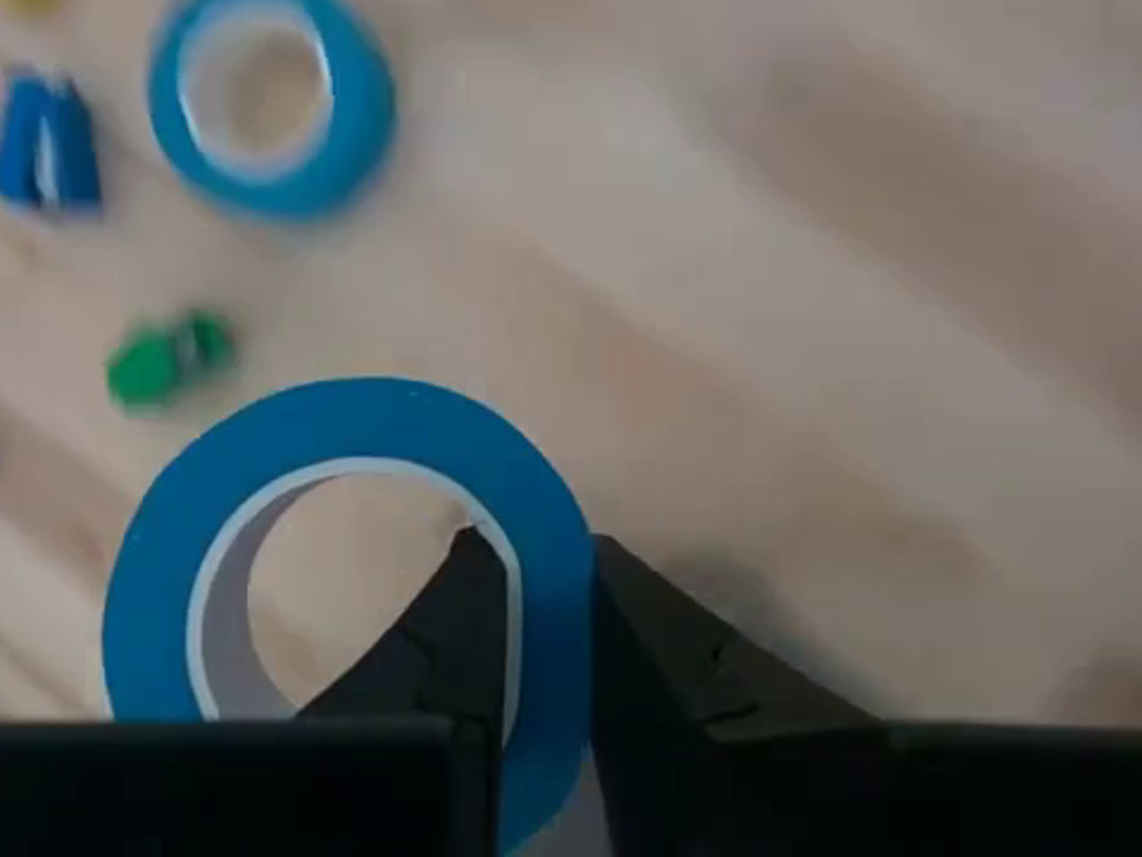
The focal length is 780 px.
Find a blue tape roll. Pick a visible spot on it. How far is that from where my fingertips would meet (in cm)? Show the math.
Where the fingertips would meet: at (544, 569), depth ≈ 10.9 cm
Blue tape roll: at (300, 191), depth ≈ 20.6 cm
Forward = object depth - fingertip depth = 20.6 - 10.9 = 9.7 cm
Right of the fingertips ≈ -5.5 cm
Down from the fingertips ≈ -8.4 cm
Straight-line distance = sqrt(forward^2 + right^2 + down^2) = sqrt(9.7^2 + (-5.5)^2 + (-8.4)^2) = 14.0 cm
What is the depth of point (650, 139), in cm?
20.5
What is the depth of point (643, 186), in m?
0.207
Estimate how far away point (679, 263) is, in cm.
20.8
